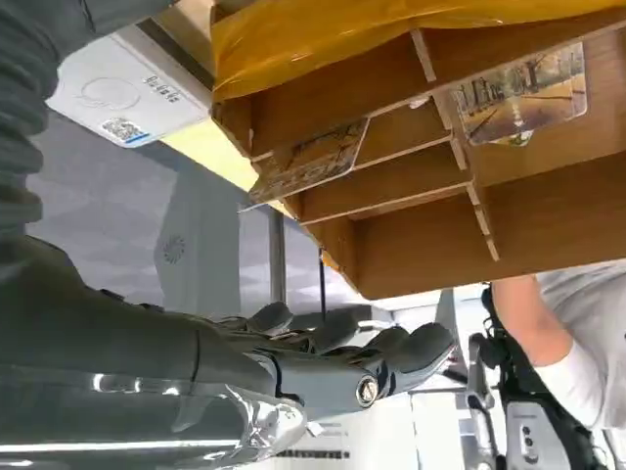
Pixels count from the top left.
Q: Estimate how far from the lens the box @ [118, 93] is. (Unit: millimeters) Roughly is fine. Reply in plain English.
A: The z-distance from the camera to the box @ [118, 93] is 236 millimeters.
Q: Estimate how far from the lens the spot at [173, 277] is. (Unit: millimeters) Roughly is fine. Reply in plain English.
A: The z-distance from the camera to the spot at [173, 277] is 1295 millimeters.
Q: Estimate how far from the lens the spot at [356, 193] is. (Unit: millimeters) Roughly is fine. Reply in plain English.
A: The z-distance from the camera to the spot at [356, 193] is 232 millimeters.
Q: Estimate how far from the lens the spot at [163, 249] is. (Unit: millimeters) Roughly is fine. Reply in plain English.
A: The z-distance from the camera to the spot at [163, 249] is 1353 millimeters.
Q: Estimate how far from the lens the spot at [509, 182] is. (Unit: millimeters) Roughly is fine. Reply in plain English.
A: The z-distance from the camera to the spot at [509, 182] is 260 millimeters.
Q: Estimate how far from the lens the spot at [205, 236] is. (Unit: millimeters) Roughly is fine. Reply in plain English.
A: The z-distance from the camera to the spot at [205, 236] is 1299 millimeters.
